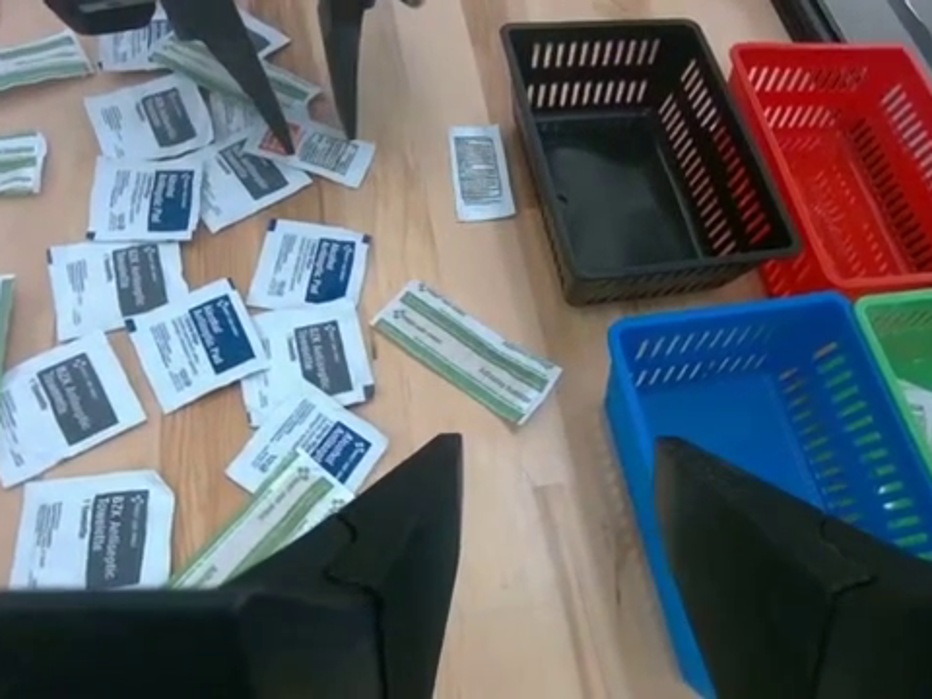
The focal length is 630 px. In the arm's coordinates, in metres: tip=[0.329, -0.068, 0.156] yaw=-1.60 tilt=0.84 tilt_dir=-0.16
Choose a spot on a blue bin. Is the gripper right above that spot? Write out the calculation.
Blue bin: at (762, 416)
Where the gripper would land: (465, 582)
Gap right in the image ≈ 0.143 m
Gap up in the image ≈ 0.077 m
Image right, in the arm's axes = (cos(yaw), sin(yaw)) = (cos(-1.60), sin(-1.60)) = (-0.029, -1.000)
Image up, in the arm's axes = (-sin(yaw), cos(yaw)) = (1.000, -0.029)
Move = gap right × image right + gap up × image up = 0.143 × (-0.029, -1.000) + 0.077 × (1.000, -0.029) = (0.073, -0.145) m
Target = tip + move = (0.329, -0.068) + (0.073, -0.145) = (0.402, -0.213) m
Distance to move = √(0.073² + (-0.145)²) = 0.162 m
Lined up (within 0.02 m)? 0.162 ≥ 0.02, so no
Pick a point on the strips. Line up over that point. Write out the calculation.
Strips: at (465, 350)
Where the gripper would land: (465, 582)
Gap right in the image ≈ -0.002 m
Gap up in the image ≈ 0.104 m
Image right, in the arm's axes = (cos(yaw), sin(yaw)) = (cos(-1.60), sin(-1.60)) = (-0.029, -1.000)
Image up, in the arm's axes = (-sin(yaw), cos(yaw)) = (1.000, -0.029)
Move = gap right × image right + gap up × image up = -0.002 × (-0.029, -1.000) + 0.104 × (1.000, -0.029) = (0.104, -0.001) m
Target = tip + move = (0.329, -0.068) + (0.104, -0.001) = (0.433, -0.069) m
Distance to move = √(0.104² + (-0.001)²) = 0.104 m
Lined up to begin with (within 0.02 m)? 0.104 ≥ 0.02, so no
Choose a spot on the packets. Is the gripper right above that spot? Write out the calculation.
Packets: at (199, 350)
Where the gripper would land: (465, 582)
Gap right in the image ≈ -0.122 m
Gap up in the image ≈ 0.094 m
Image right, in the arm's axes = (cos(yaw), sin(yaw)) = (cos(-1.60), sin(-1.60)) = (-0.029, -1.000)
Image up, in the arm's axes = (-sin(yaw), cos(yaw)) = (1.000, -0.029)
Move = gap right × image right + gap up × image up = -0.122 × (-0.029, -1.000) + 0.094 × (1.000, -0.029) = (0.098, 0.119) m
Target = tip + move = (0.329, -0.068) + (0.098, 0.119) = (0.427, 0.051) m
Distance to move = √(0.098² + 0.119²) = 0.154 m
Lined up (within 0.02 m)? 0.154 ≥ 0.02, so no
